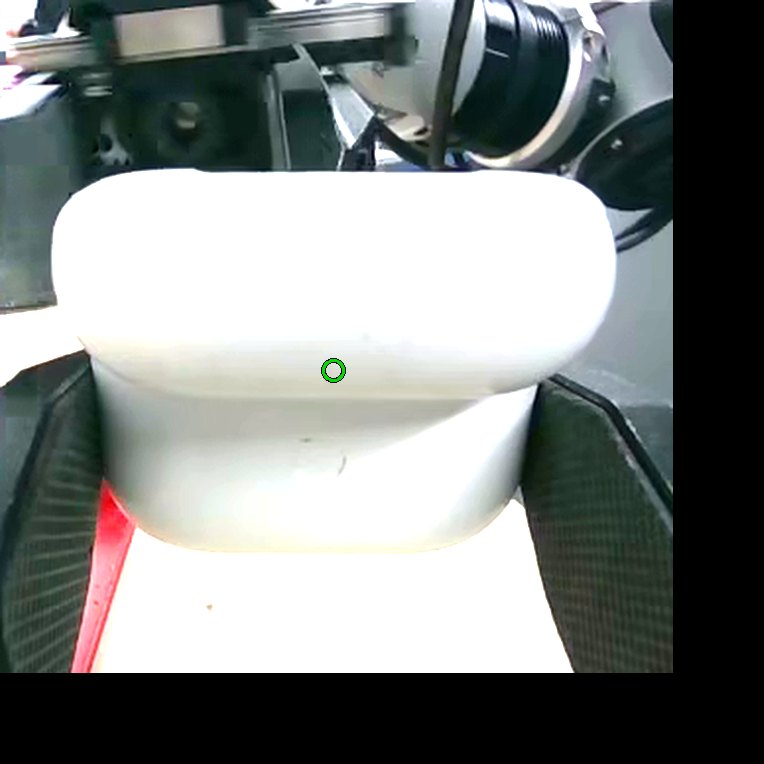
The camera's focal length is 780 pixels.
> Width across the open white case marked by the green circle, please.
approximately 4.7 centimeters
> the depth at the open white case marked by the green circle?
approximately 7.5 centimeters
